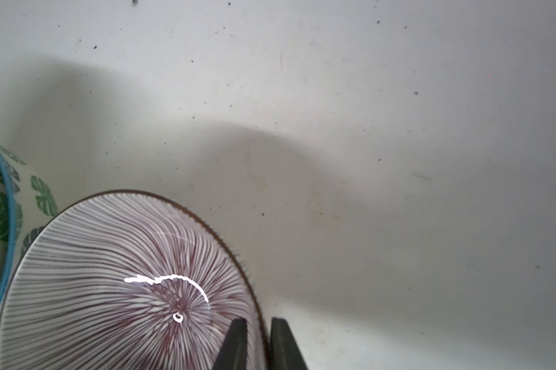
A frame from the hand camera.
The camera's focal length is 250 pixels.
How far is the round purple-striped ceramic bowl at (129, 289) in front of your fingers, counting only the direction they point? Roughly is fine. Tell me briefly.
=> About 3 cm along the axis.
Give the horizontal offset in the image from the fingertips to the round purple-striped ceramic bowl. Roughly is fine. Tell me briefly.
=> Something like 6 cm left.
